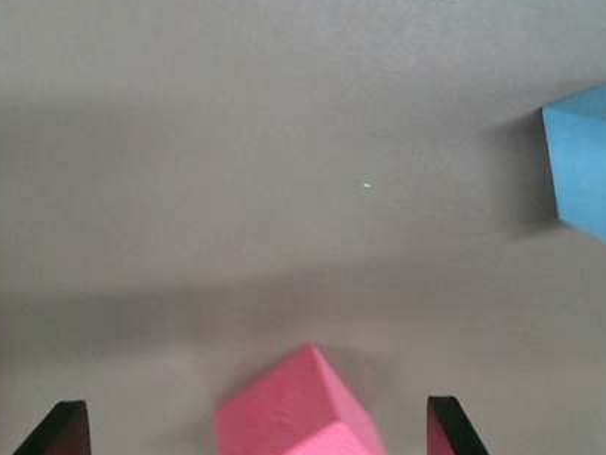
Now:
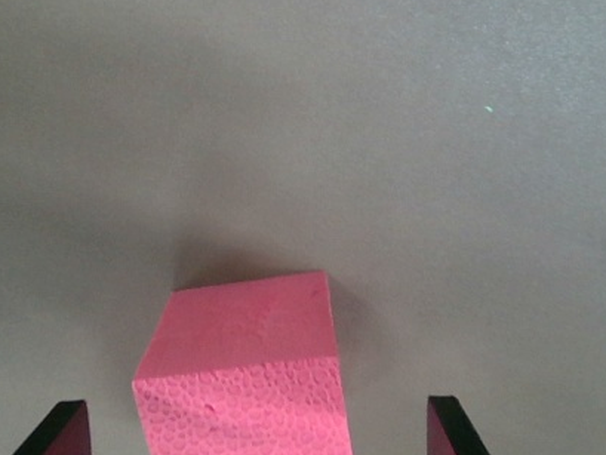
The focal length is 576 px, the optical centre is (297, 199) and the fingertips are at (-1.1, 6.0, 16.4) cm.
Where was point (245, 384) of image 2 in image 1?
out of view
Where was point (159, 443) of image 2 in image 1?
out of view
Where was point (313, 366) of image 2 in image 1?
[330, 434]
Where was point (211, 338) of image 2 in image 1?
[256, 441]
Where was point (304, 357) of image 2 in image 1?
[322, 431]
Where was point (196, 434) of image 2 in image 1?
out of view
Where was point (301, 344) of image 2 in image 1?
[316, 419]
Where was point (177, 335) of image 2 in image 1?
[234, 448]
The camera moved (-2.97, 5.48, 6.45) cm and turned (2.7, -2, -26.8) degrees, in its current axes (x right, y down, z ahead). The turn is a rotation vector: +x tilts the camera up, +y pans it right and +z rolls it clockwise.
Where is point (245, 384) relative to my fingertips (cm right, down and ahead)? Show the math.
Same point in image 1: out of view, so can't triangulate
Depth ≈ 15.8 cm
Right of the camera = (x - centre x) · depth / focal length = (245 - 297) · 15.8 / 576 = -1.4 cm
Down from the camera = (y - centre y) · depth / focal length = (384 - 199) · 15.8 / 576 = 5.1 cm
Offset = (right, down, depth) - fingertips = (-1.4, 5.1, 15.8) - (-1.1, 6.0, 16.4) = (-0.3, -0.9, -0.6) cm
Between the fingers? yes
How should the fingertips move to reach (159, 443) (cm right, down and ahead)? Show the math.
Same point in image 1: out of view, so can't triangulate
Depth ≈ 16.1 cm
Right of the camera = (x - centre x) · depth / focal length = (159 - 297) · 16.1 / 576 = -3.9 cm
Down from the camera = (y - centre y) · depth / focal length = (443 - 199) · 16.1 / 576 = 6.8 cm
Offset = (right, down, depth) - fingertips = (-3.9, 6.8, 16.1) - (-1.1, 6.0, 16.4) = (-2.8, 0.8, -0.3) cm
Between the fingers? maybe
